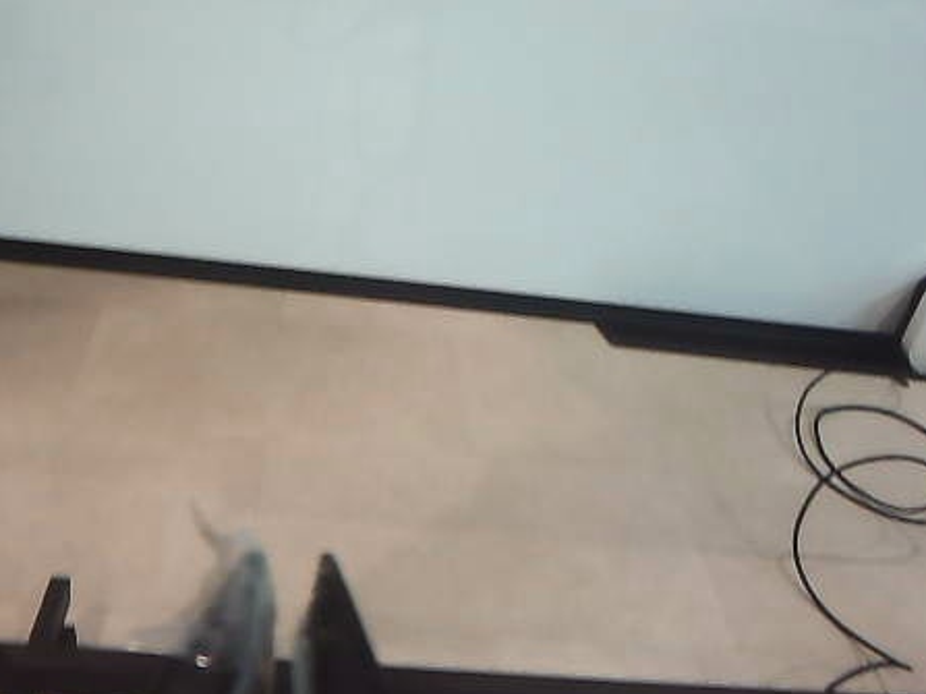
approach-axis distance from the fingertips to the whiteboard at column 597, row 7: 39.2 centimeters
left or right from the gripper to the whiteboard: Right
